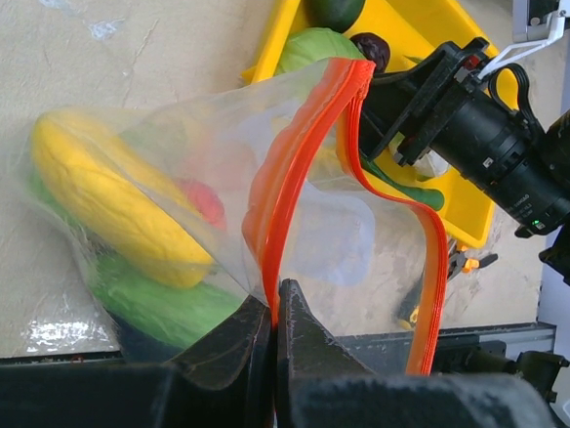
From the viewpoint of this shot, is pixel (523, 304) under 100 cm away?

yes

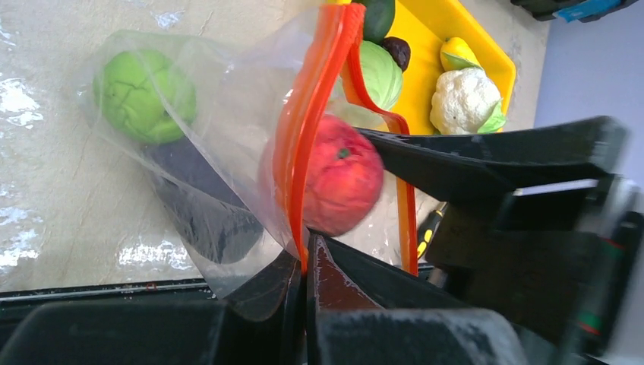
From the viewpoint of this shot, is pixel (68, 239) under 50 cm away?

yes

